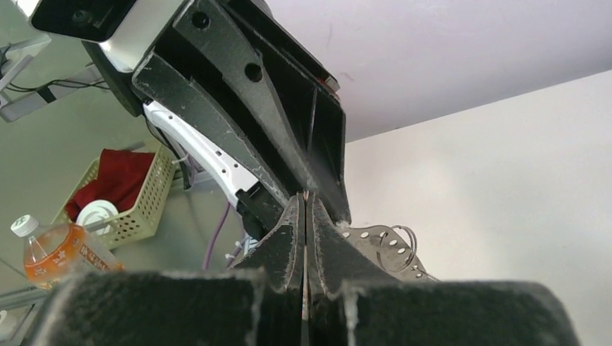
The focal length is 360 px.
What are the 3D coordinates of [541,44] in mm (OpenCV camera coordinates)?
(471, -258, 697)

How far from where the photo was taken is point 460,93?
0.763 m

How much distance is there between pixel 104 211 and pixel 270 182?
0.695 meters

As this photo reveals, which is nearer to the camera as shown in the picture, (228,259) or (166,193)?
(228,259)

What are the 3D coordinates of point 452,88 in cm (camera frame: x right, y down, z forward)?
(31.4, -18.2, 75.5)

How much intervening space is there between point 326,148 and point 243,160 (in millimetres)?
45

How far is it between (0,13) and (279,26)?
791mm

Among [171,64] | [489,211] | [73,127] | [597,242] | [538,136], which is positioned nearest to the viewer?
[171,64]

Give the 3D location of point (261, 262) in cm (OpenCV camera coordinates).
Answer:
(-1.0, 2.1, 8.2)

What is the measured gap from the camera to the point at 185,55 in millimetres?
176

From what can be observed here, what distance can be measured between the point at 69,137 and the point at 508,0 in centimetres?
112.5

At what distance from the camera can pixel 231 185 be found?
1.602 ft

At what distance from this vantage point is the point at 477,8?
654 millimetres

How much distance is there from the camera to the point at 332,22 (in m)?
0.667

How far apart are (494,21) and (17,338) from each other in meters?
1.047

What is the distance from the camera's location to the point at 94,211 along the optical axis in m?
0.739

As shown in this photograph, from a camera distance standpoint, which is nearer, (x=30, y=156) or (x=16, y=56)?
(x=16, y=56)

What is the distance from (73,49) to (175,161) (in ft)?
1.016

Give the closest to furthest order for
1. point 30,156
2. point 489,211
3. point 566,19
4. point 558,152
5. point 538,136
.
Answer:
point 489,211 → point 558,152 → point 538,136 → point 566,19 → point 30,156

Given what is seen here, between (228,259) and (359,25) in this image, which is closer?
(228,259)

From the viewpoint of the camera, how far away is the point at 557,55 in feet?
2.332

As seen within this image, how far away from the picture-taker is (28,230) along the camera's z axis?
52.8cm

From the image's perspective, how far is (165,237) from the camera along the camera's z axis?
716 millimetres
